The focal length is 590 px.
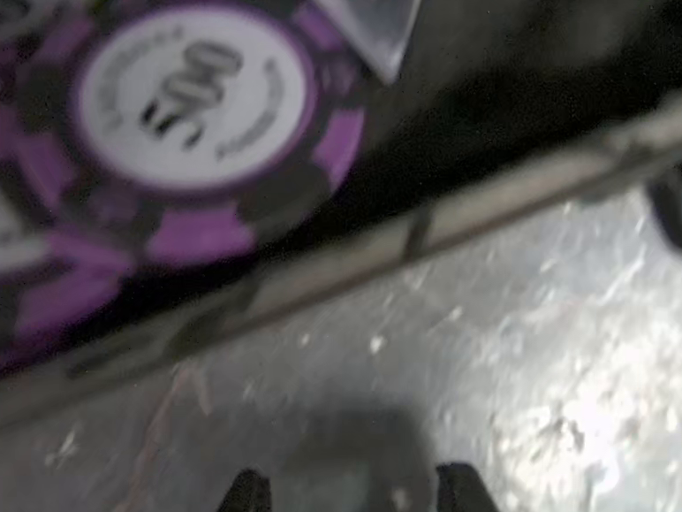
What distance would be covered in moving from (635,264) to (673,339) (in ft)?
0.046

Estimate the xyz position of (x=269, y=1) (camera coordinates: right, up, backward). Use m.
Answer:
(-0.010, 0.032, -0.077)

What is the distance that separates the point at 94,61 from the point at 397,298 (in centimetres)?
6.2

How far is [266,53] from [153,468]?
0.073m

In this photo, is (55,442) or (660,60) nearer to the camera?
(660,60)

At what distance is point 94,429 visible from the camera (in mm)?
109

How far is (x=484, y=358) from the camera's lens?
109 millimetres

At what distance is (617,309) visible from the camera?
0.108 meters

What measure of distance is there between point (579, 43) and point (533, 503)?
7.4 centimetres

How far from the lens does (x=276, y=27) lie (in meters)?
0.075

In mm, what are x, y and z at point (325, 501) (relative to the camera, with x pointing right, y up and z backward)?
(-3, -39, -110)

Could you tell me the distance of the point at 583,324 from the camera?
108mm

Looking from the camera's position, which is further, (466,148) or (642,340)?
(642,340)

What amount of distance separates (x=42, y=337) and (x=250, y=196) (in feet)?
0.090

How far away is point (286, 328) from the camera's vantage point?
0.108m

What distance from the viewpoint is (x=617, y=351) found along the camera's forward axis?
109 mm

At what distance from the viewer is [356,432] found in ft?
0.360

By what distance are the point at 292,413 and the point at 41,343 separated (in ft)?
0.166

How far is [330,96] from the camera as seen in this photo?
0.237 feet

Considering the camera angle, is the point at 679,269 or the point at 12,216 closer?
the point at 12,216

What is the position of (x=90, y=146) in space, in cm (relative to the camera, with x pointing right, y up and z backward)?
(-2.9, 1.2, -6.7)
